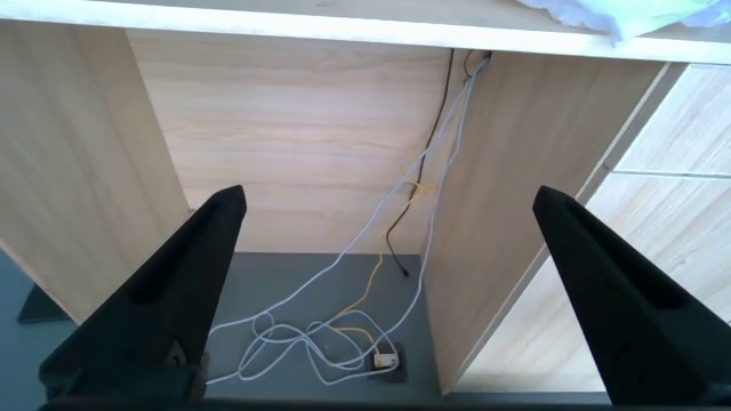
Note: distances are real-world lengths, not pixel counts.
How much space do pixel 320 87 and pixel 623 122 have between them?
608 mm

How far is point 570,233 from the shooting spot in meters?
0.113

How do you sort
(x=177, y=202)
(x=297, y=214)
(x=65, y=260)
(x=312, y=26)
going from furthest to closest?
(x=297, y=214), (x=177, y=202), (x=65, y=260), (x=312, y=26)

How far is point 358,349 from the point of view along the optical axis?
3.545 ft

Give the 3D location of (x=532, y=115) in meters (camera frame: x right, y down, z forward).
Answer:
(0.261, -0.158, 0.598)

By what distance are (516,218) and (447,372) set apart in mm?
527

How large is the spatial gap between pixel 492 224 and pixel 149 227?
2.456 ft

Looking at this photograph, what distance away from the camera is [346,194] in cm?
108.9

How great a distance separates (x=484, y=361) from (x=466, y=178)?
398 millimetres

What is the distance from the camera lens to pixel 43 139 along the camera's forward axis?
56.6cm

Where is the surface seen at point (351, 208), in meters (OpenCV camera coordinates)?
(-0.045, -0.022, 1.128)

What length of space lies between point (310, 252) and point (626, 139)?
0.995m

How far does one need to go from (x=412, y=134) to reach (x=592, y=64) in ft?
1.667

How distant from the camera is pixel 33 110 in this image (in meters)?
0.546

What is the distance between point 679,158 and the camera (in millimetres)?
413

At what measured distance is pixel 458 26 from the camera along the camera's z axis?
300 millimetres

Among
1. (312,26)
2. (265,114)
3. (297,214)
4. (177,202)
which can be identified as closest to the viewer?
(312,26)

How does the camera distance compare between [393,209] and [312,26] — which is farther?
[393,209]

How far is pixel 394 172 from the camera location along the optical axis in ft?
3.401

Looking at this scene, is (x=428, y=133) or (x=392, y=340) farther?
(x=392, y=340)

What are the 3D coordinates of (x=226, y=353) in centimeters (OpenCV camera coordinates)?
(-38.4, 37.6, 105.1)

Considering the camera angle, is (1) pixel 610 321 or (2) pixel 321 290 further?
(2) pixel 321 290

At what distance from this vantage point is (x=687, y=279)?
595mm
